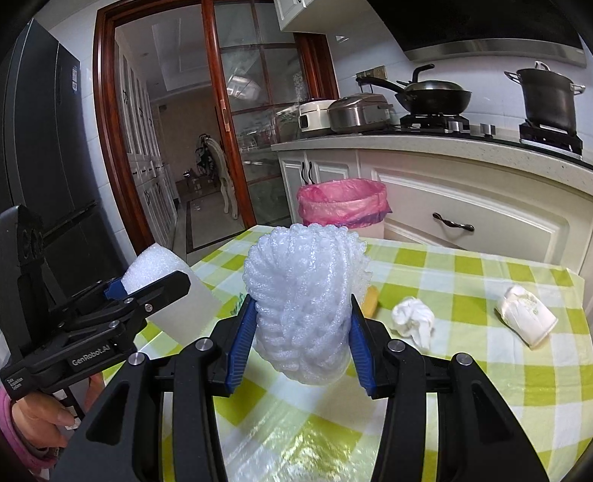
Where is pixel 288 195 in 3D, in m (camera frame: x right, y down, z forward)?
(-0.052, -0.290, 1.463)

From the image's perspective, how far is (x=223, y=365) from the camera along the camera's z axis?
0.220ft

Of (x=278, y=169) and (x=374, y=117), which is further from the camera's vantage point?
(x=278, y=169)

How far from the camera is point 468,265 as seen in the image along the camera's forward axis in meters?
0.327

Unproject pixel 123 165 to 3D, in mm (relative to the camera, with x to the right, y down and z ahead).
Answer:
(-1049, -459, 1074)

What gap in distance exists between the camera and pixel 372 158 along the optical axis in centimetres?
68.1

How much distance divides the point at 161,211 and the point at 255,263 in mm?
2536

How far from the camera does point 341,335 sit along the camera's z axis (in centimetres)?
10.7

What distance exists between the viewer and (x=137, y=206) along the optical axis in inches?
48.03

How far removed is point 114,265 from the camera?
112.6 centimetres

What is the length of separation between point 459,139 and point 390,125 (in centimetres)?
82.7

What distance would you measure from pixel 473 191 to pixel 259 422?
0.579m

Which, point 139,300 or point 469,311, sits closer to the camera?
point 139,300

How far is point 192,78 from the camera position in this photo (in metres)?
3.543

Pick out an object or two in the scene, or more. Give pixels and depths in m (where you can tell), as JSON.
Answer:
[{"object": "pink bag", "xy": [342, 205], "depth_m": 0.509}, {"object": "crushed paper cup", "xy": [525, 315]}, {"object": "block", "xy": [153, 265], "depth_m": 0.161}, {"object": "crumpled tissue", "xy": [414, 321], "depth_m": 0.227}, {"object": "rolled white foam net", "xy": [305, 297]}]

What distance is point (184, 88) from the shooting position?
12.386 ft

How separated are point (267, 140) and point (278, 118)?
0.593 ft

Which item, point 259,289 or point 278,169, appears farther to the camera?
point 278,169
